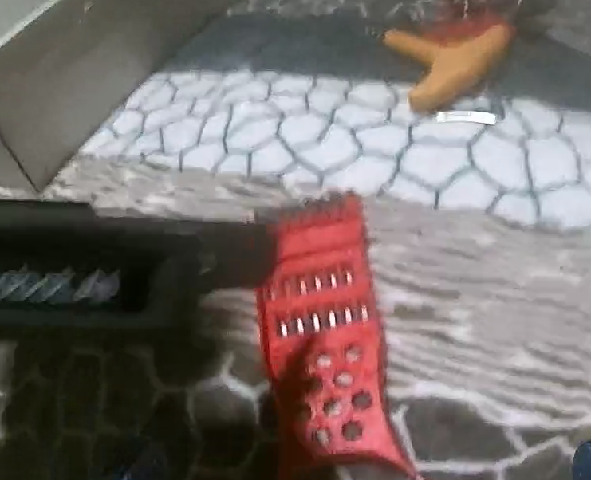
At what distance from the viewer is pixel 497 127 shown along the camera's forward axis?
0.241 metres

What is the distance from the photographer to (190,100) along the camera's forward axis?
32.3 centimetres

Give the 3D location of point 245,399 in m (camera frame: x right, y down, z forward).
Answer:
(-0.020, 0.058, 0.175)

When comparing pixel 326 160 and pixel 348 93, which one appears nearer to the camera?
pixel 326 160

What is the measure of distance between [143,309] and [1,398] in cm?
16.4

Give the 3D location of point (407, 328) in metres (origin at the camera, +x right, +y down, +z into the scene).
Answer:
(0.042, 0.033, 0.179)

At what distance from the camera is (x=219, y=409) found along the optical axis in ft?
0.572

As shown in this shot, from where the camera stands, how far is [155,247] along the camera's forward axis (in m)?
0.097

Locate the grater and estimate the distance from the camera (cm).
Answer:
[325,340], 18.0 cm

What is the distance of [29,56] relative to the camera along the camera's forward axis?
10.28 inches

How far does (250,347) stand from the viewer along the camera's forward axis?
0.618ft

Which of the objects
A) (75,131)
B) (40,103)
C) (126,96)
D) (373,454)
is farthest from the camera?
(126,96)

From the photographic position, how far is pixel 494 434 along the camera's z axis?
0.144m

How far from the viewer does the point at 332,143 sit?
25.8 centimetres

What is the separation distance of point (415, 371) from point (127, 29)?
313 millimetres

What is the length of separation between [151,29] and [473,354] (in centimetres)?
33.5

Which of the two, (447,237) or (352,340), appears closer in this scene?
(352,340)

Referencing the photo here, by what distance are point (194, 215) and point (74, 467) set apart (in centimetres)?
13.3
